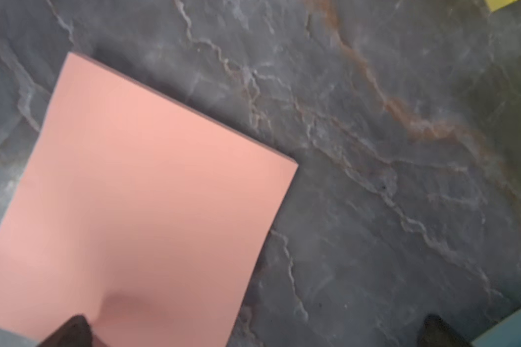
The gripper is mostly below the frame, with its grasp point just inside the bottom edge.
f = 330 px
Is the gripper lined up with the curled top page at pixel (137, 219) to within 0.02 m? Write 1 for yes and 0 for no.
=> 0
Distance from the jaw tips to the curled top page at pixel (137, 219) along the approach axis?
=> 2.7 cm
